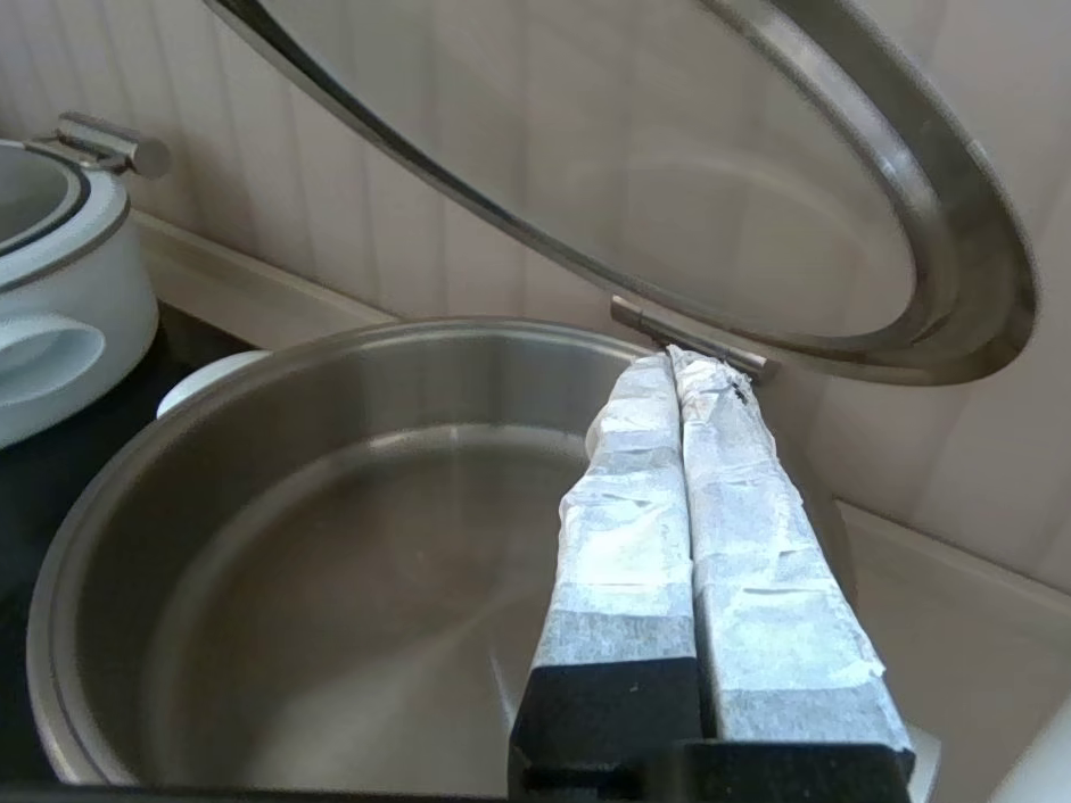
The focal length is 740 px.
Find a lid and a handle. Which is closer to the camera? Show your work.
Lid: pixel (763, 191), depth: about 40.3 cm
Handle: pixel (24, 356), depth: about 44.9 cm
Compare the depths: 40.3 < 44.9
Closer: lid
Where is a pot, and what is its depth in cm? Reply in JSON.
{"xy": [297, 581], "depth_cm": 38.3}
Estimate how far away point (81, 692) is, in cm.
23.7
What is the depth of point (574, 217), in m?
0.48
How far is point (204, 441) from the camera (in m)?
0.36
